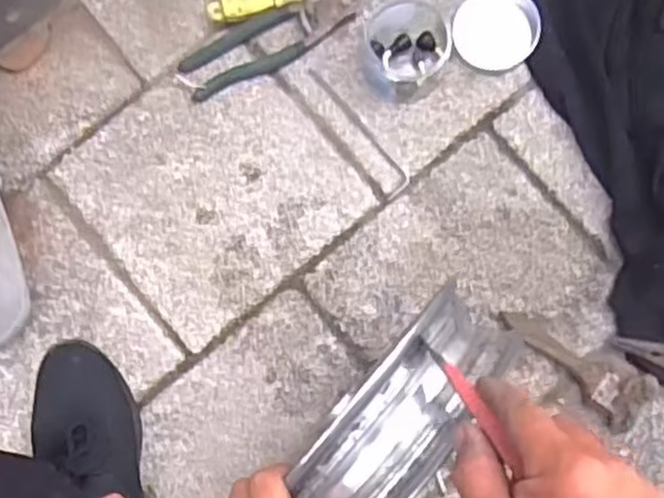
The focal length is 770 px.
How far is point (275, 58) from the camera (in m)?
0.776
